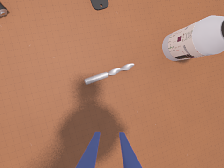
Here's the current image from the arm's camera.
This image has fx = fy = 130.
remaining end effector advance to the drill bit?
=> roughly 2.8 inches
End effector frame, image vertical: up or down toward the drill bit?
=> up
Fingertips to the key, what's the distance?
=> roughly 7.4 inches
How far across, left or right, is the bottle from the jaws?
=> right: 4.3 inches
What left-right shift would put the TCP in line with the drill bit?
=> left: 0.2 inches
Tool tip moves 3 inches along its heading. Still short of the bottle afterwards?
=> nope
